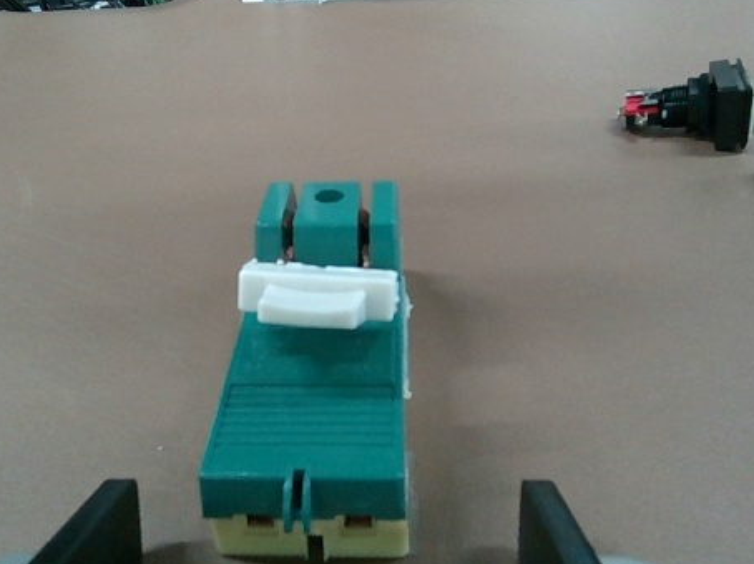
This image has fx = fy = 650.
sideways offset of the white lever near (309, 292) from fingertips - 0.3 centimeters left.
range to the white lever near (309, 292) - 15.0 centimeters.
